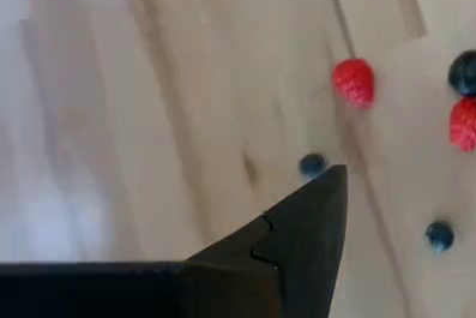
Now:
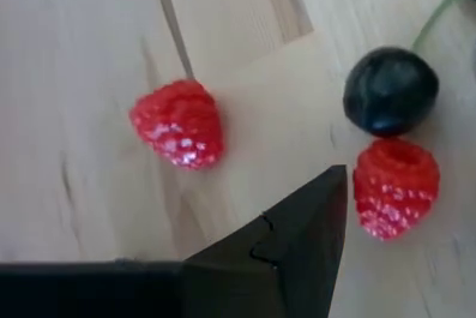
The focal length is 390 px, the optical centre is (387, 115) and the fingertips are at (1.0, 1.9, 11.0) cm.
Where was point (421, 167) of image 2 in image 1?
out of view
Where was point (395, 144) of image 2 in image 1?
[473, 101]
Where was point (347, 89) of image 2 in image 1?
[450, 71]
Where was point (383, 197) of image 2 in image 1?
[467, 126]
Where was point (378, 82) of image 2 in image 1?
[468, 69]
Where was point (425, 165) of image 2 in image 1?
out of view
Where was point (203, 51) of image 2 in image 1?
[362, 39]
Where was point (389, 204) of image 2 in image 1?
[470, 130]
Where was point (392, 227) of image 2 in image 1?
[470, 142]
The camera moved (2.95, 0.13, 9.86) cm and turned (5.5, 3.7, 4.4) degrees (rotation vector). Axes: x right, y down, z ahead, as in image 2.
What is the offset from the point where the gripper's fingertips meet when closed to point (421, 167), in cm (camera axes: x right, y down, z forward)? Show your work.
In image 1: out of view, so can't triangulate
Estimated depth ≈ 9.8 cm
Right of the camera = (x − centre x) × depth / focal length = (421 − 387) × 9.8 / 390 = 0.9 cm
Down from the camera = (y − centre y) × depth / focal length = (167 − 115) × 9.8 / 390 = 1.3 cm
Offset = (right, down, depth) − fingertips = (0.9, 1.3, 9.8) − (1.0, 1.9, 11.0) = (-0.1, -0.6, -1.2) cm
Between the fingers? yes
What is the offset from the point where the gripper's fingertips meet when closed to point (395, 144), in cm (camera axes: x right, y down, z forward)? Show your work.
In image 1: (473, 101)
Lens distortion: small
With the camera's turn undone = (473, 101) rotated by (-5.5, -3.7, -4.4) degrees = (447, 133)
Parallax in x = 447 − 395 = 52 px
Pixels from centre = 447 − 387 = 60 px
Depth = (focal length × move right − pixels from centre × move ahead) / parallax = (390 × 2.95 − 60 × 9.86) / 52 = (1150.5 − 591.6) / 52 = 558.9 / 52 = 10.7 cm
Right of the camera = (x − centre x) × depth / focal length = (395 − 387) × 10.7 / 390 = 0.2 cm
Down from the camera = (y − centre y) × depth / focal length = (144 − 115) × 10.7 / 390 = 0.8 cm
Offset = (right, down, depth) − fingertips = (0.2, 0.8, 10.7) − (1.0, 1.9, 11.0) = (-0.8, -1.1, -0.3) cm
Between the fingers? maybe
